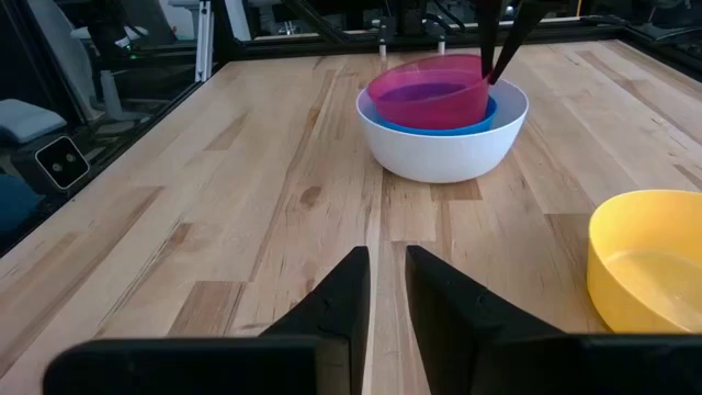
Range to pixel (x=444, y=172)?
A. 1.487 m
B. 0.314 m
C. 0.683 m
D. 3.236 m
B
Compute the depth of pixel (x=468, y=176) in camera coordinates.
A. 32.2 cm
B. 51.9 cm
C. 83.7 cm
A
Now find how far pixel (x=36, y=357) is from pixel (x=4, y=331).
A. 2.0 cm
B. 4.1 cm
B
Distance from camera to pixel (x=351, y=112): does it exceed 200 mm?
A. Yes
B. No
A
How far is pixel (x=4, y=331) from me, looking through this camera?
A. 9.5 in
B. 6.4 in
A
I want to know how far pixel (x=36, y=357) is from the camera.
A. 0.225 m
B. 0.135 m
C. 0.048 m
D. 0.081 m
A
